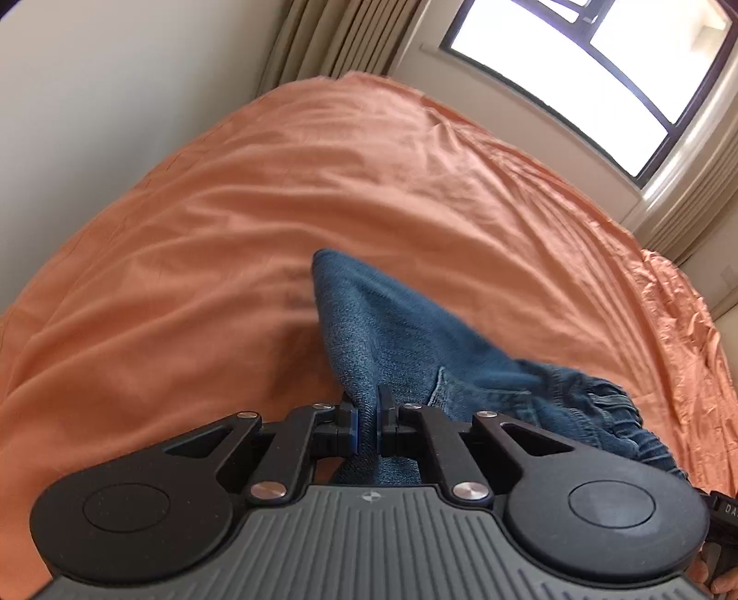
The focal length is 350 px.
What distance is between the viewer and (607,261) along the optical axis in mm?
641

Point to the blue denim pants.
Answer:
(396, 341)

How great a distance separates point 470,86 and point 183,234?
1515 mm

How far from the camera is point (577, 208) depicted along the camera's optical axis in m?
0.771

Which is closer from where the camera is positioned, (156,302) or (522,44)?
(156,302)

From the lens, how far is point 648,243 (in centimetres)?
143.3

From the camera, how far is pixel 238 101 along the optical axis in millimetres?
1125

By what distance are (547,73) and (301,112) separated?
61.85 inches

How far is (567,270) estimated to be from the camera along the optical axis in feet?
1.596

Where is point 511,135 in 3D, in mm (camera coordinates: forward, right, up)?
(1381, 665, 817)

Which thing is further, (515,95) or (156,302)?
(515,95)

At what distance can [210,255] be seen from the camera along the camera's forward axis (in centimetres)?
23.3

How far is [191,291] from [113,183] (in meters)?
0.813

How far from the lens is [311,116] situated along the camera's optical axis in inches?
17.42

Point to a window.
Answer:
(576, 69)

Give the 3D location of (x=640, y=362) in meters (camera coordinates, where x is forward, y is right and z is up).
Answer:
(0.467, 0.482, -0.096)

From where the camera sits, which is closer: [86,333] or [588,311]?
[86,333]

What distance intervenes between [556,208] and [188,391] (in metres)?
0.790

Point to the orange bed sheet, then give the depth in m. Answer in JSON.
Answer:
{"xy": [230, 230], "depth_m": 0.251}

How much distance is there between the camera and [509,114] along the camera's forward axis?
132.0cm
